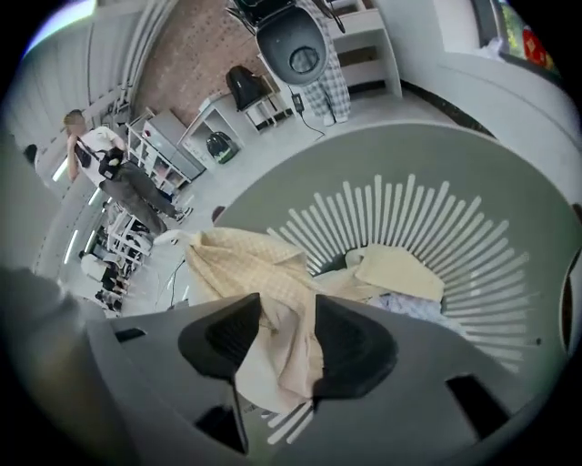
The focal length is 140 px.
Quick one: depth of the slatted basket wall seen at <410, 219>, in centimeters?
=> I'd estimate 16.1 cm.
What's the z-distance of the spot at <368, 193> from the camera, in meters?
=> 0.164 m from the camera.
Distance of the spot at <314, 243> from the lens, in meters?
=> Around 0.238 m.
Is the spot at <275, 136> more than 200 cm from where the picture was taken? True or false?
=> false
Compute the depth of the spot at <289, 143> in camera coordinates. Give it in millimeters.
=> Estimated at 956 mm.
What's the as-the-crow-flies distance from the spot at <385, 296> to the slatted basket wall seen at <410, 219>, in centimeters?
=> It's about 15.6 cm.
